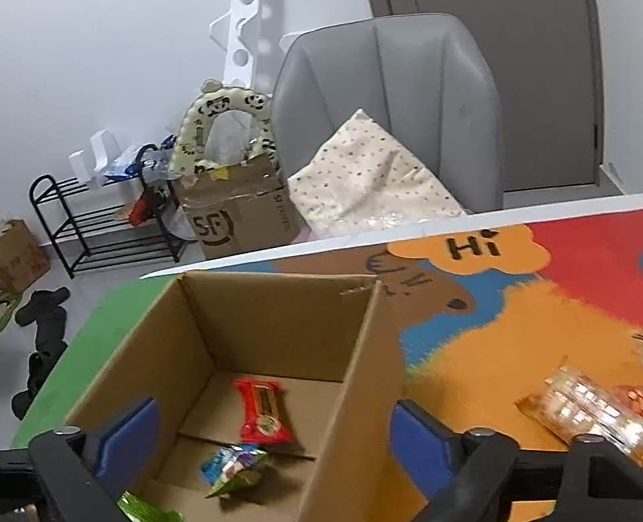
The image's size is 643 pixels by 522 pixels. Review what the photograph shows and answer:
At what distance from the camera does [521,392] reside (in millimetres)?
333

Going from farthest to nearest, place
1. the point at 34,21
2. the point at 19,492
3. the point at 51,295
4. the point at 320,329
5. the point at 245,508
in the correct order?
the point at 51,295, the point at 34,21, the point at 320,329, the point at 245,508, the point at 19,492

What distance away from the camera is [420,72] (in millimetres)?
965

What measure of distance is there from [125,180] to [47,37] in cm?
75.5

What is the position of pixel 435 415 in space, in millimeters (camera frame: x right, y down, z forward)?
(82, 107, 335)

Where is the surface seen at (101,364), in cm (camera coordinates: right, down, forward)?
(-22.0, 10.3, 46.1)

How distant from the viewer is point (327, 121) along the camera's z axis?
103.5cm

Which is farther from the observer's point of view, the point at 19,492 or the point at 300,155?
the point at 300,155

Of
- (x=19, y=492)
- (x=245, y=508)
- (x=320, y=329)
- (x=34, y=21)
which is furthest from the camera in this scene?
(x=34, y=21)

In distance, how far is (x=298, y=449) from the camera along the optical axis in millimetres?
325

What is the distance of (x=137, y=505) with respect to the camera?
0.258m

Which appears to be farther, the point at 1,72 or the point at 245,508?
the point at 1,72

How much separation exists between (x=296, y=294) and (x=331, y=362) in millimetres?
63

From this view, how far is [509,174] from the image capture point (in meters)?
1.992

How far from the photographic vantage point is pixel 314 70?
3.315 feet

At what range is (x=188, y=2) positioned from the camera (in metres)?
1.690

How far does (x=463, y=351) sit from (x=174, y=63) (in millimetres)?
1818

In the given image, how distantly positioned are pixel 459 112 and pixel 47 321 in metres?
1.773

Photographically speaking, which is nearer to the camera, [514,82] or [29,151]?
[514,82]

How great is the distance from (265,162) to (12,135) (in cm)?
134.6

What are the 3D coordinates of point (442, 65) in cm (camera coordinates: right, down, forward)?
(24.9, -39.4, 93.9)

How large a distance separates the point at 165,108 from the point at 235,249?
66.8cm

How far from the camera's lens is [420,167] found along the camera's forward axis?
3.266 feet
